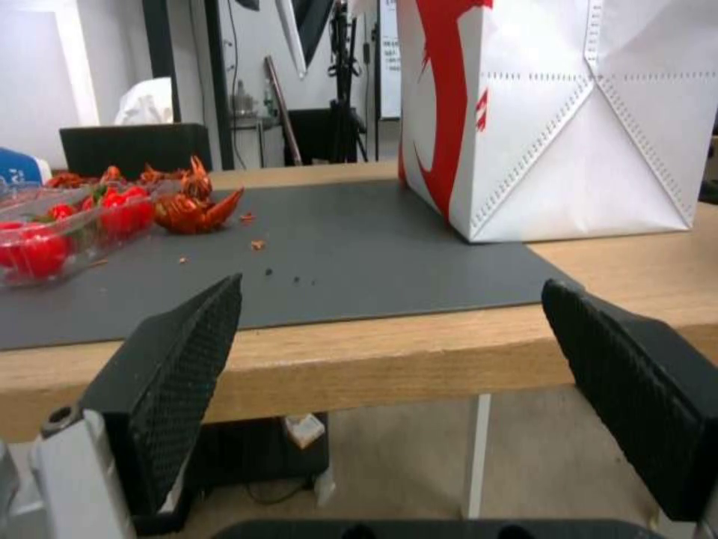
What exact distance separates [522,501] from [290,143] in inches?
87.85

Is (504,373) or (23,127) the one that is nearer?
(504,373)

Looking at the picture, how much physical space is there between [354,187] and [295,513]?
816 mm

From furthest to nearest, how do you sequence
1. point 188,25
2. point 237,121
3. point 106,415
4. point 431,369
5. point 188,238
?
1. point 237,121
2. point 188,25
3. point 188,238
4. point 431,369
5. point 106,415

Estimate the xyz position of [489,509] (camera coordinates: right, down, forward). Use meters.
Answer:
(0.368, 0.516, 1.034)

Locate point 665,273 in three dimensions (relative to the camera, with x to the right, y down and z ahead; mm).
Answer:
(195, 2, 230)

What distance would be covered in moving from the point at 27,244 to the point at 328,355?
8.84 inches

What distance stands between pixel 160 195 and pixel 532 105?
34.7cm

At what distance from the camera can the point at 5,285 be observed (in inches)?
10.30

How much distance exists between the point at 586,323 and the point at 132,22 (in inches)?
41.59

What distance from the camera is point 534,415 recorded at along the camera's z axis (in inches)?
53.09

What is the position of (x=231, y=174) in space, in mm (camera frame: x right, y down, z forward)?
(-256, -140, 719)

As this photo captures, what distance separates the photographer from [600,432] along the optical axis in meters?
1.276

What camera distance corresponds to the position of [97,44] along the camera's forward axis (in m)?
0.733

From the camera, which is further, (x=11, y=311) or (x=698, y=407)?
(x=11, y=311)

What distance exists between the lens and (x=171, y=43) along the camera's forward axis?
862 millimetres

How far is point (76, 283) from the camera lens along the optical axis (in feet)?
0.860

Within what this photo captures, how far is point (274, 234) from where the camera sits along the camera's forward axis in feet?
1.128

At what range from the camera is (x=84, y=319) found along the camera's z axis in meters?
0.216

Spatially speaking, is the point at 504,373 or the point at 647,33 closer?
the point at 504,373

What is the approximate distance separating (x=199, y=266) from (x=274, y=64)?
2.668 meters

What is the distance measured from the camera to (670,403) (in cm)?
7.1

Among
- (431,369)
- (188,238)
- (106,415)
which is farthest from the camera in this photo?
(188,238)
